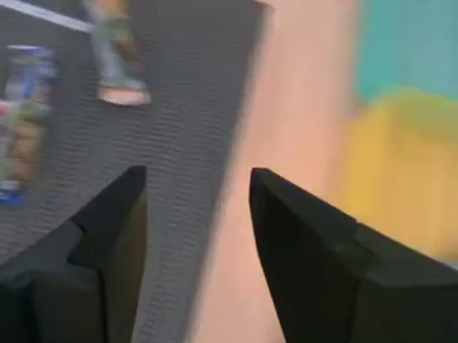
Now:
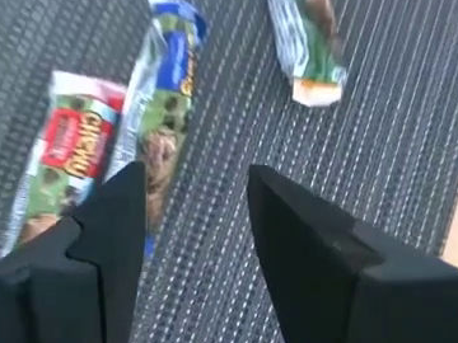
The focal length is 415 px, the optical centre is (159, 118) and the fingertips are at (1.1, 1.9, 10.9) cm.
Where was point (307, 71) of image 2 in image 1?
[116, 83]
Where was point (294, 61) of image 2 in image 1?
[107, 77]
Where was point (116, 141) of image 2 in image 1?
out of view
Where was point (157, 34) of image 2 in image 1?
[20, 68]
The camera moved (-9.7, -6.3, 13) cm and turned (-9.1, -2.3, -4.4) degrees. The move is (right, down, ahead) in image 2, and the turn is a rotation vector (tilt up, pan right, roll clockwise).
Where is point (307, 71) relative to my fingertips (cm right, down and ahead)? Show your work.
Match in image 1: (116, 83)
Lens distortion: small
Corrected for the turn = (116, 83) rotated by (9.1, 2.3, 4.4) degrees = (137, 13)
Shift in x = 137 − 307 = -170 px
Pixels from centre = 137 − 159 = -22 px
Depth = (focal length × move right − pixels from centre × move ahead) ÷ shift = (415 × (-9.7) − (-22) × 13) ÷ (-170) = (-4025.5 − (-286)) ÷ (-170) = -3739.5 ÷ (-170) = 22.0 cm
Right of the camera = (x − centre x) × depth ÷ focal length = (307 − 159) × 22.0 ÷ 415 = 7.8 cm
Down from the camera = (y − centre y) × depth ÷ focal length = (71 − 118) × 22.0 ÷ 415 = -2.5 cm
From the fingertips = (right, down, depth) − fingertips = (7.8, -2.5, 22.0) − (1.1, 1.9, 10.9) = (6.7, -4.4, 11.1) cm
Would closing now pinch that exact spot? no
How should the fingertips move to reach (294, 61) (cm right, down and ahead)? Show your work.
Match in image 1: (107, 77)
Lens distortion: small
Corrected for the turn = (107, 77) rotated by (9.1, 2.3, 4.4) degrees = (129, 6)
Shift in x = 129 − 294 = -165 px
Pixels from centre = 129 − 159 = -30 px
Depth = (focal length × move right − pixels from centre × move ahead) ÷ shift = (415 × (-9.7) − (-30) × 13) ÷ (-165) = (-4025.5 − (-390)) ÷ (-165) = -3635.5 ÷ (-165) = 22.0 cm
Right of the camera = (x − centre x) × depth ÷ focal length = (294 − 159) × 22.0 ÷ 415 = 7.2 cm
Down from the camera = (y − centre y) × depth ÷ focal length = (61 − 118) × 22.0 ÷ 415 = -3.0 cm
From the fingertips = (right, down, depth) − fingertips = (7.2, -3.0, 22.0) − (1.1, 1.9, 10.9) = (6.1, -4.9, 11.1) cm
Would closing now pinch that exact spot? no
